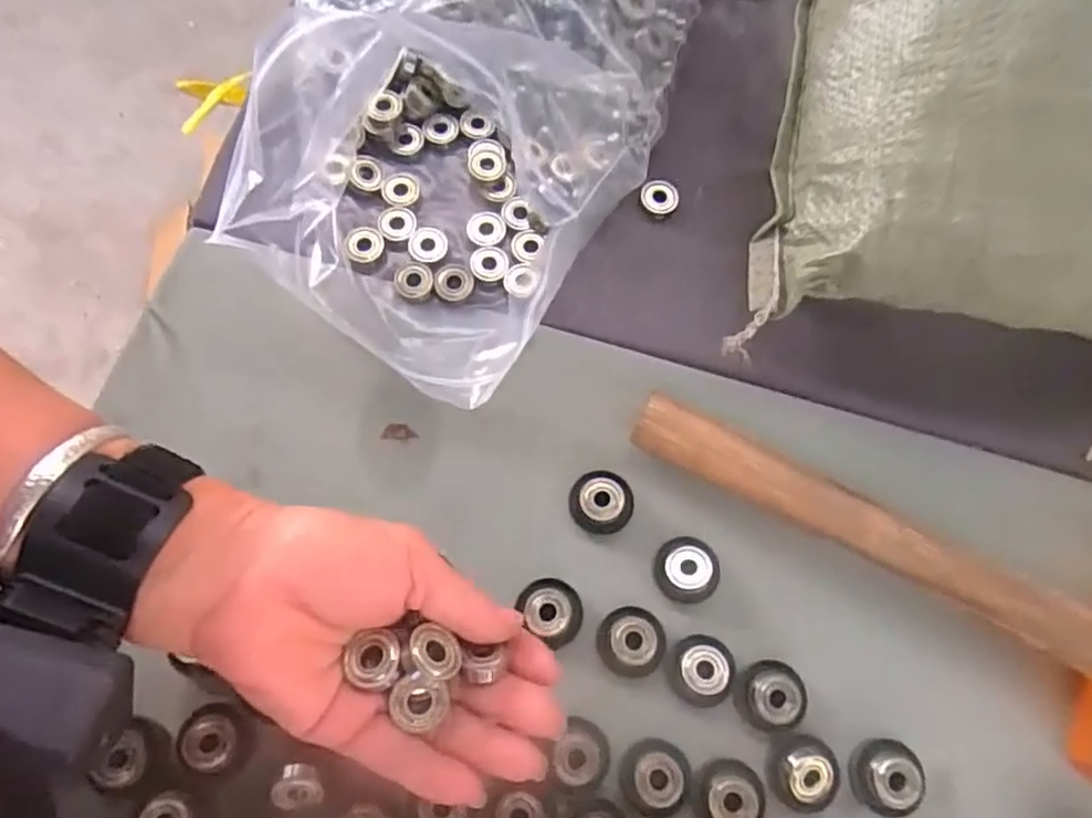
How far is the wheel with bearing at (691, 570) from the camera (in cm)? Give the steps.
Edge pixels: (686, 536), (686, 603)
Physical size ≈ 3.3 cm
Apparent size = 603 - 536 = 67 px
Focal length ≈ 710 px
Distance from the camera = focal length · physical size / apparent size = 710 · 3.3 / 67 = 35.0 cm
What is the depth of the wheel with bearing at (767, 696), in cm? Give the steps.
Edge pixels: (770, 659), (770, 733)
Physical size ≈ 3.4 cm
Apparent size = 733 - 659 = 74 px
Distance from the camera = focal length · physical size / apparent size = 710 · 3.4 / 74 = 32.6 cm
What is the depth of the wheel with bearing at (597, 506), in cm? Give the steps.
Edge pixels: (568, 503), (634, 503)
Physical size ≈ 3.3 cm
Apparent size = 634 - 568 = 66 px
Distance from the camera = focal length · physical size / apparent size = 710 · 3.3 / 66 = 35.5 cm
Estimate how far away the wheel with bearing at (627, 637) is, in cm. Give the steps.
Edge pixels: (632, 606), (632, 678)
Physical size ≈ 3.4 cm
Apparent size = 678 - 606 = 72 px
Distance from the camera = focal length · physical size / apparent size = 710 · 3.4 / 72 = 33.5 cm
